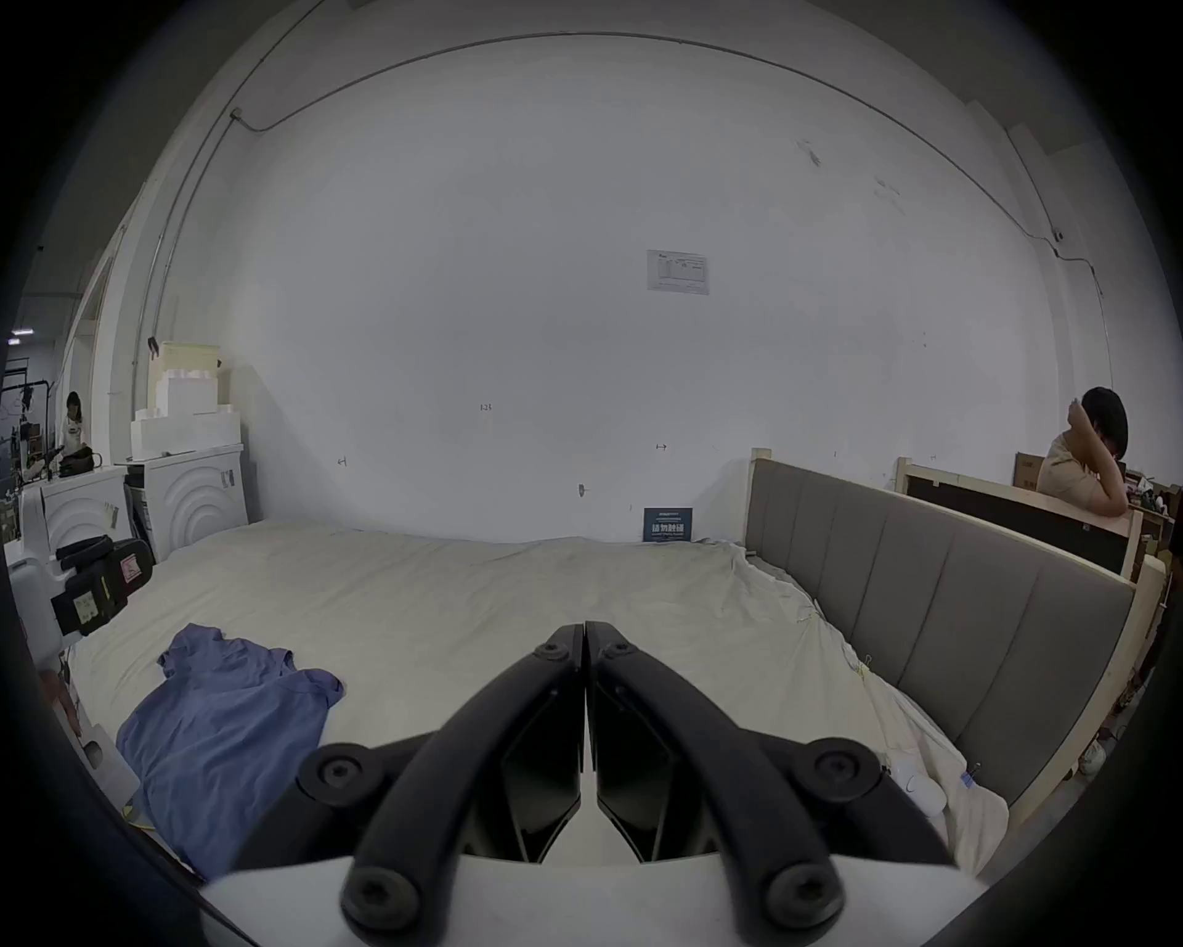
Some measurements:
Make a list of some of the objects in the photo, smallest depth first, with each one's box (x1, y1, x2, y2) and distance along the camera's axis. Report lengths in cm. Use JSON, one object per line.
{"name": "white paper notice", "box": [647, 250, 709, 295], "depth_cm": 109.6}
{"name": "dark blue sign", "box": [643, 508, 693, 542], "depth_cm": 123.3}

